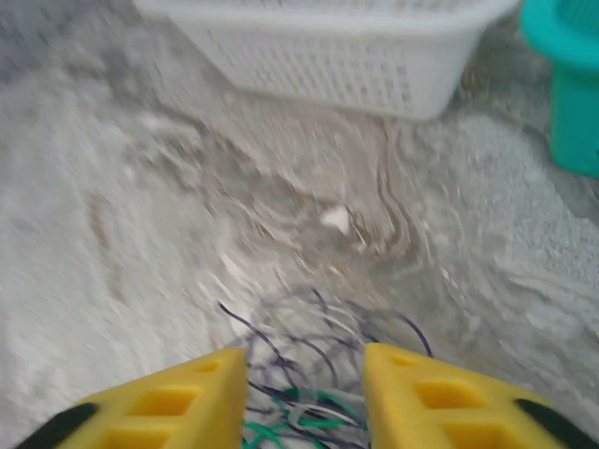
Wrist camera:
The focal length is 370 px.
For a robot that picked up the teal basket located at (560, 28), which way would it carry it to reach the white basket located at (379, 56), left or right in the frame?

left

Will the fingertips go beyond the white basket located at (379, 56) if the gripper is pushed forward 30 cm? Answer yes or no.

Yes

